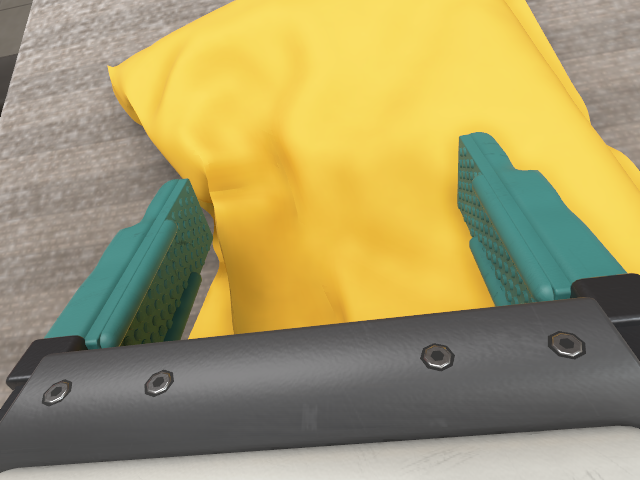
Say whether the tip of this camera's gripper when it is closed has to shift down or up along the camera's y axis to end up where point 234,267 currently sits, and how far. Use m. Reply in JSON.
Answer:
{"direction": "down", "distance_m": 0.029}

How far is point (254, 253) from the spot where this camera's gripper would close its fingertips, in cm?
4.4

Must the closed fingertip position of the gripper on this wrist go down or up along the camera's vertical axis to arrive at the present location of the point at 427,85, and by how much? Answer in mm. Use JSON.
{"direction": "up", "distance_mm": 48}

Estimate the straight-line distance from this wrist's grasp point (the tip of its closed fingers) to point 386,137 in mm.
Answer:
40

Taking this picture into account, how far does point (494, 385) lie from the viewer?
55 mm

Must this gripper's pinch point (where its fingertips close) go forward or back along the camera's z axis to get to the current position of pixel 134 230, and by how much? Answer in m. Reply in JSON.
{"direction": "back", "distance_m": 0.028}

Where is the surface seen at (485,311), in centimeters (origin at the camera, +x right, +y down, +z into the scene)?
(2.6, 1.1, 6.5)

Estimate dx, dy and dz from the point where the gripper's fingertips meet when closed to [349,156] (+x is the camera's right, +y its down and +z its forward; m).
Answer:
(0.011, -0.017, 0.023)

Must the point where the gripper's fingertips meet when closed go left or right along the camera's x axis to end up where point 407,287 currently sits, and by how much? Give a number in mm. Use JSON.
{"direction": "right", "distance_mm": 31}

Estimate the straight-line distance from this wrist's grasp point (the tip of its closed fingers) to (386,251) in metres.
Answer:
0.037

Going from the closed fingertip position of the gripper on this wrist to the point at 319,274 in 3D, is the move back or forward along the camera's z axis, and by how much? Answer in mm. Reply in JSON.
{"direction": "forward", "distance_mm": 27}

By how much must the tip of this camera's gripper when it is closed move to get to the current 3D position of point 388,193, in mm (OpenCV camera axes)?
(25, 0, 12)

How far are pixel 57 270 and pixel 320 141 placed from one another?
163 millimetres

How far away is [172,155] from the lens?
20.2 cm

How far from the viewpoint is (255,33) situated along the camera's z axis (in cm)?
20.3

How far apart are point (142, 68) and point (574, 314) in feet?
0.793

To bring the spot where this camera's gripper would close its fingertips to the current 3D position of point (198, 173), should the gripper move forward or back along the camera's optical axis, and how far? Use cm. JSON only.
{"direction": "forward", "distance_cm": 3.6}

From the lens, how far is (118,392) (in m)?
0.065

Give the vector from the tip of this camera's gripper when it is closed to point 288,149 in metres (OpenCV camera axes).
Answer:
(-0.017, -0.024, 0.042)

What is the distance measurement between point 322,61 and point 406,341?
161 mm
